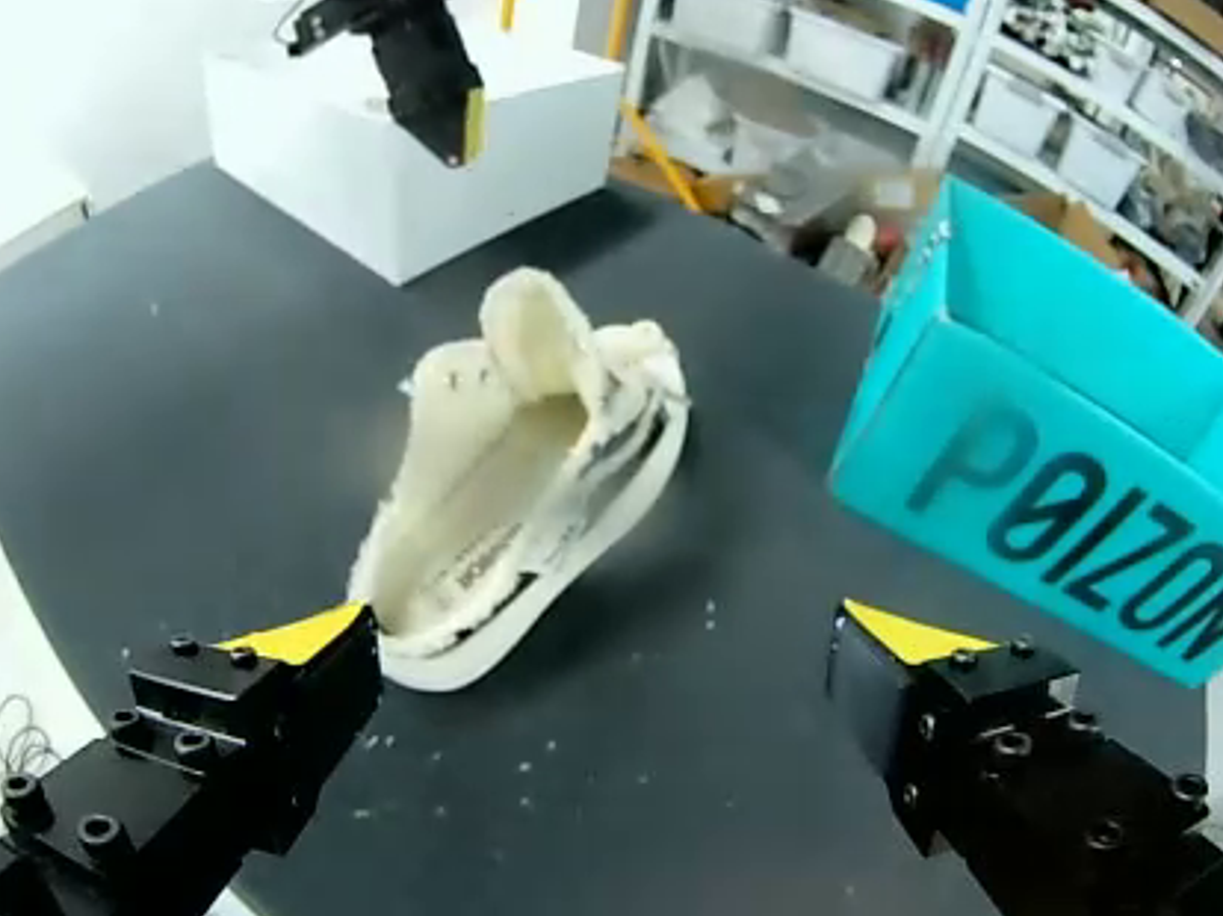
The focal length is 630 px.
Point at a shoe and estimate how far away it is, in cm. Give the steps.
Pixel: (524, 471)
Edges: (403, 385), (590, 565)
Size in the image = sqrt((590 - 403)^2 + (565 - 385)^2) = 260 px
Actual size: about 12.4 cm
Depth = focal length * actual size / size in the image = 630 * 12.4 / 260 = 30.0 cm
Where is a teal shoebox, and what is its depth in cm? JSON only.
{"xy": [1067, 477], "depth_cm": 29.3}
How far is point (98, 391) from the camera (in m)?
0.350
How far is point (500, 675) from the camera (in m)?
0.282
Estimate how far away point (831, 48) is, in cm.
180.4
